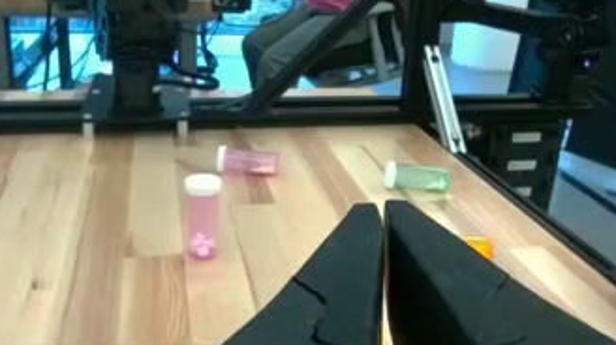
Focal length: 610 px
Question: What distance along the pointing axis separates the jaws from the white bottle cap at (201,184)? Answer in cm. Just the number.
Answer: 32

Question: Does the white bottle cap at (201,184) lie on the left-hand or right-hand side of the gripper?
Answer: left

